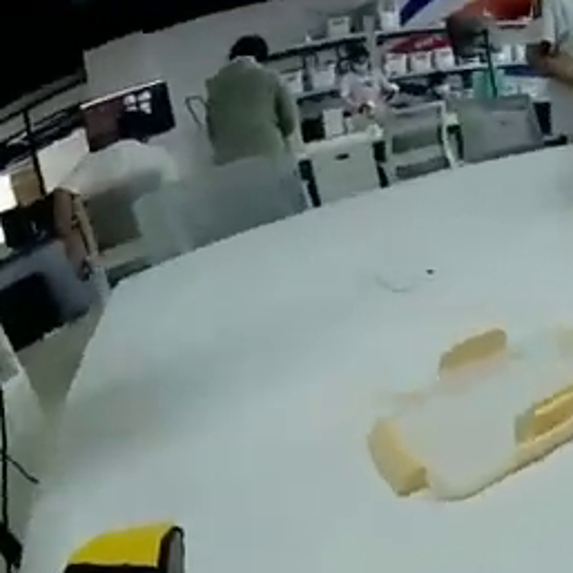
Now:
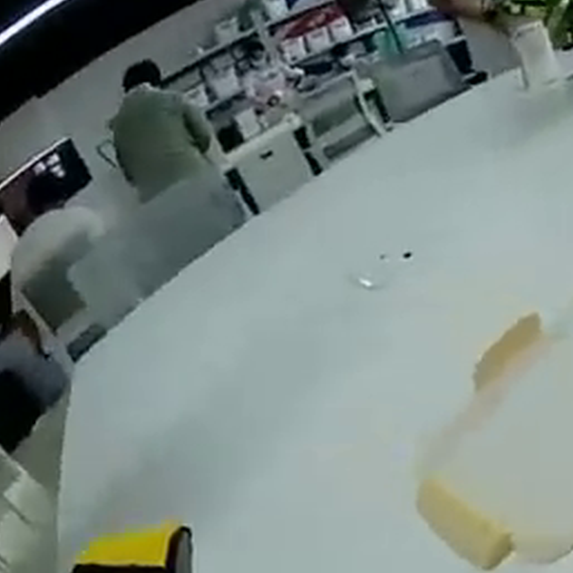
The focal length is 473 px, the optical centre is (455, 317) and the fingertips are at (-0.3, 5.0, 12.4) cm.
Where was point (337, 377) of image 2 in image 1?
[341, 345]
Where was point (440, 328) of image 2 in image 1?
[433, 329]
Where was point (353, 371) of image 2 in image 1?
[355, 343]
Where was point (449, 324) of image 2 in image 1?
[441, 328]
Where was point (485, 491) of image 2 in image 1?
[419, 441]
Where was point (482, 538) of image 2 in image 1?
[402, 467]
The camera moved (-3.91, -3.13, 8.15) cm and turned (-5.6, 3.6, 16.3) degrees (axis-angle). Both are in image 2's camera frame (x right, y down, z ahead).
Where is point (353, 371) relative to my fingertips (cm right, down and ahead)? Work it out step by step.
In image 1: (355, 343)
Lens distortion: small
Corrected for the turn = (355, 343) rotated by (5.6, -3.6, -16.3) degrees = (329, 329)
Shift in y = 329 - 371 = -42 px
Pixels from centre = 329 - 317 = 12 px
Depth = (focal length · move down - pixels from centre · move ahead) / shift = (473 · (-3.13) - 12 · 8.15) / (-42) = (-1480.49 - 97.8) / (-42) = -1578.29 / (-42) = 37.6 cm
Right of the camera ≈ -8.3 cm
Down from the camera ≈ 4.4 cm
Offset = (right, down, depth) - fingertips = (-8.3, 4.4, 37.6) - (-0.3, 5.0, 12.4) = (-8.0, -0.6, 25.2) cm
Is that point where the fingertips would close? no
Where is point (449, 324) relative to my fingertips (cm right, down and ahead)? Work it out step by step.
In image 1: (441, 328)
Lens distortion: small
Corrected for the turn = (441, 328) rotated by (5.6, -3.6, -16.3) degrees = (409, 290)
Shift in x = 409 - 449 = -40 px
Pixels from centre = 409 - 455 = -46 px
Depth = (focal length · move right - pixels from centre · move ahead) / shift = (473 · (-3.91) - (-46) · 8.15) / (-40) = (-1849.43 - (-374.9)) / (-40) = -1474.53 / (-40) = 36.9 cm
Right of the camera = (x - centre x) · depth / focal length = (449 - 455) · 36.9 / 473 = -0.5 cm
Down from the camera = (y - centre y) · depth / focal length = (324 - 317) · 36.9 / 473 = 0.5 cm
Offset = (right, down, depth) - fingertips = (-0.5, 0.5, 36.9) - (-0.3, 5.0, 12.4) = (-0.2, -4.5, 24.5) cm
Is that point where the fingertips would close? no
